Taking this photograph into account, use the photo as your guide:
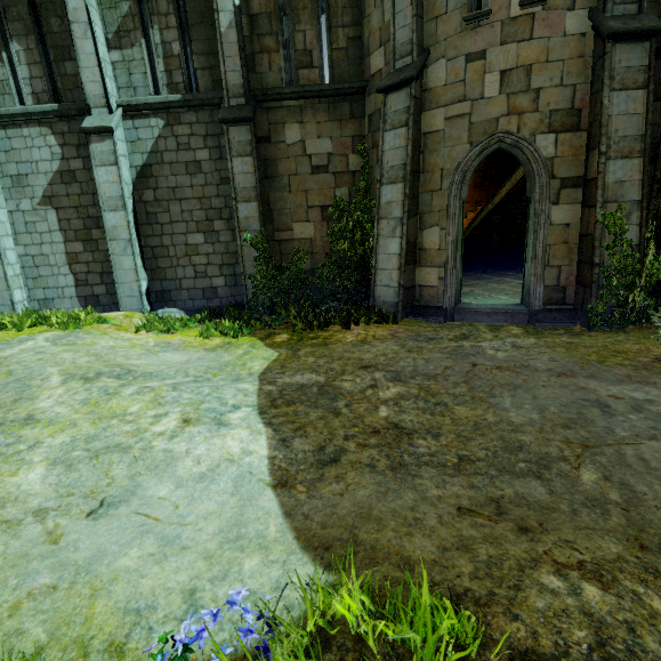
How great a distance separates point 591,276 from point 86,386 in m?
9.00

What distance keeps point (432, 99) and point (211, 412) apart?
8.15m

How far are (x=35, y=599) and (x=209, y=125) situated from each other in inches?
421

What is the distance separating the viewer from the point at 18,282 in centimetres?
1072

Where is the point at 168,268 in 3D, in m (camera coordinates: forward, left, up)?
(10.71, 4.74, 1.80)

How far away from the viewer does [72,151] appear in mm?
10142

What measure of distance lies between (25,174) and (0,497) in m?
11.0

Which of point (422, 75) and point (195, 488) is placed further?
point (422, 75)

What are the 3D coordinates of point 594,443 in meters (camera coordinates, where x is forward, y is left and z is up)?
(3.72, -2.70, -1.15)

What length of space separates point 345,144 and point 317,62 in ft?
6.96

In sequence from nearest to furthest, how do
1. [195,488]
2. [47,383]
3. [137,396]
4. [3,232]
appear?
1. [195,488]
2. [137,396]
3. [47,383]
4. [3,232]

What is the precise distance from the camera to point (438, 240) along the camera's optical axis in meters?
8.69

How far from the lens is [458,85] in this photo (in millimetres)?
7809

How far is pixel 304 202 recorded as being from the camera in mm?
10328

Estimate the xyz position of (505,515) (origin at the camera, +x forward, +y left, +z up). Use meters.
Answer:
(2.85, -1.37, -1.44)

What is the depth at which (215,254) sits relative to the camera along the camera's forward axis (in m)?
10.6

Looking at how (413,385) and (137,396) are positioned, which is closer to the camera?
(137,396)

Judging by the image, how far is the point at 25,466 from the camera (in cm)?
330

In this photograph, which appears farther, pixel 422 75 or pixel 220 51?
pixel 220 51

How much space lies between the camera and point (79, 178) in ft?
33.7

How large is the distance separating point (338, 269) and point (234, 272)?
3044 mm

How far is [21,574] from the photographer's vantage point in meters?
2.38

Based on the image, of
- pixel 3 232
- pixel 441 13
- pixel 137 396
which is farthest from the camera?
pixel 3 232
